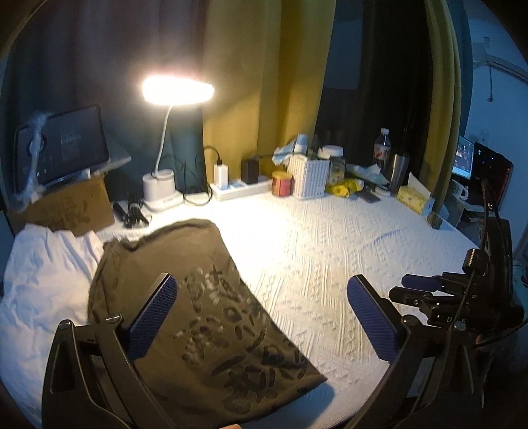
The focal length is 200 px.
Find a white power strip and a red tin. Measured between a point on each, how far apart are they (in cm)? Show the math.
White power strip: at (241, 189), depth ≈ 52.8 cm
Red tin: at (282, 183), depth ≈ 53.8 cm
Offset in the image plane ≈ 11.0 cm
Depth offset = 53.8 − 52.8 = 1.0 cm
Distance = √(offset in the image plane² + depth offset²) = √(11.0² + 1.0²) = 11.0 cm
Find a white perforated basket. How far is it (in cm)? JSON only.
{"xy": [310, 180], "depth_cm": 52.5}
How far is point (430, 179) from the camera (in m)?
0.664
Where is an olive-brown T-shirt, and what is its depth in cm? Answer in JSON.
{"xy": [185, 296], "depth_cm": 24.4}
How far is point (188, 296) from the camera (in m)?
0.244
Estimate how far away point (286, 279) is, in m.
0.300
